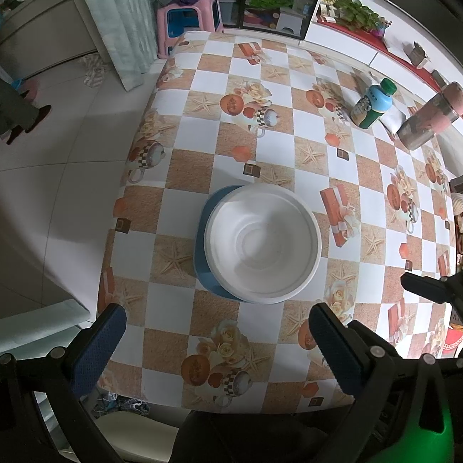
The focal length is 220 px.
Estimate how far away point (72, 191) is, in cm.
86.5
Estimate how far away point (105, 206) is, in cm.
86.1
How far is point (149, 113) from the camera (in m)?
0.315
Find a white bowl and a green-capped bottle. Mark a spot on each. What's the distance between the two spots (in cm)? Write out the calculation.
White bowl: at (262, 245), depth ≈ 27.2 cm
Green-capped bottle: at (373, 103), depth ≈ 25.3 cm
Offset in the image plane ≈ 33.2 cm
Depth offset = 27.2 − 25.3 = 1.9 cm
Total distance = √(offset in the image plane² + depth offset²) = √(33.2² + 1.9²) = 33.3 cm
